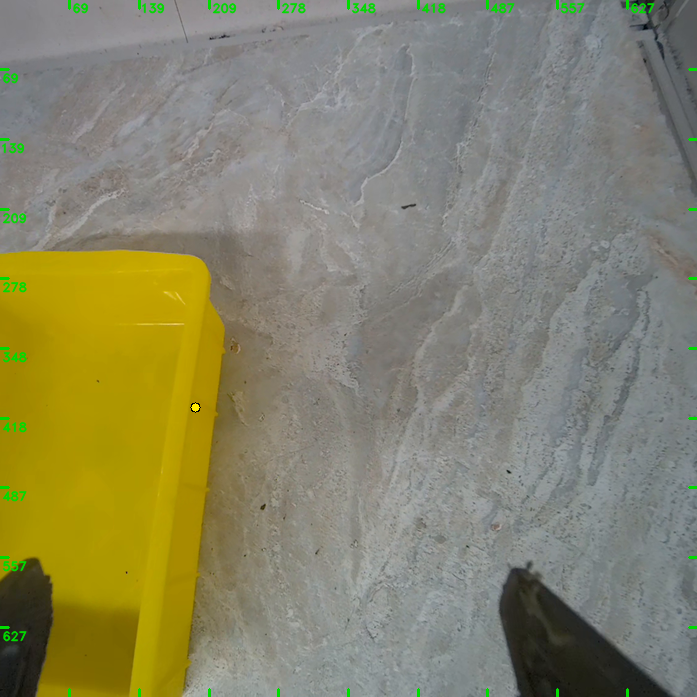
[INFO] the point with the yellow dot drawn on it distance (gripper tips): 15.5 cm
